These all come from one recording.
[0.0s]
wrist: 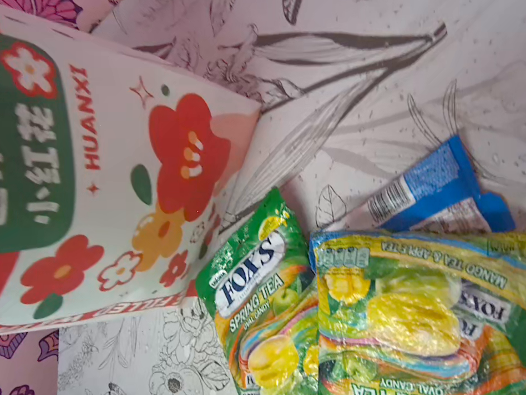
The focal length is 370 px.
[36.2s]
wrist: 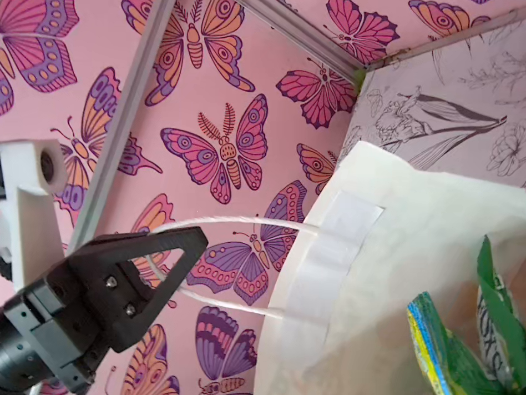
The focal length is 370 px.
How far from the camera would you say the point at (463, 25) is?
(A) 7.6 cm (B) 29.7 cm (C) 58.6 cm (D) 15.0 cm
(C) 58.6 cm
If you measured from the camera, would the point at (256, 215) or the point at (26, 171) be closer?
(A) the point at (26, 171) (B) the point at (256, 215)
(A) the point at (26, 171)
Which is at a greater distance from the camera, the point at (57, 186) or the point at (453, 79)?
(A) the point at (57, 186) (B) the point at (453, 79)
(B) the point at (453, 79)
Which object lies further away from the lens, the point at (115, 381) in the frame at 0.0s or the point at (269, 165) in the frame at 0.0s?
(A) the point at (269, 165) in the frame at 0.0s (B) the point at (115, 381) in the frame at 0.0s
(B) the point at (115, 381) in the frame at 0.0s
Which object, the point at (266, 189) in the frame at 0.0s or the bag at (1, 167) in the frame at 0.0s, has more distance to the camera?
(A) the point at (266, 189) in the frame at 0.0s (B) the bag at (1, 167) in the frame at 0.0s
(A) the point at (266, 189) in the frame at 0.0s
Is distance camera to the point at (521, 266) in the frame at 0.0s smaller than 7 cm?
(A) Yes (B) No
(B) No
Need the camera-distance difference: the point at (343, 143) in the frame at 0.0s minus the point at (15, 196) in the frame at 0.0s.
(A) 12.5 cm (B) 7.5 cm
(A) 12.5 cm
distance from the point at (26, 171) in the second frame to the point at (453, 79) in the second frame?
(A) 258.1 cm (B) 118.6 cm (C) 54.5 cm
(C) 54.5 cm
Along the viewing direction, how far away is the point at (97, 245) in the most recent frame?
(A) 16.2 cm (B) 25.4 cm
(B) 25.4 cm
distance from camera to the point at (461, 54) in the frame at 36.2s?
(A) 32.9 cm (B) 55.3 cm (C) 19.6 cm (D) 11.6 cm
(B) 55.3 cm
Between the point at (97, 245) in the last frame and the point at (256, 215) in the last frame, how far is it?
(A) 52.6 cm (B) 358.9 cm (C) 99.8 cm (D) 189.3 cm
(A) 52.6 cm
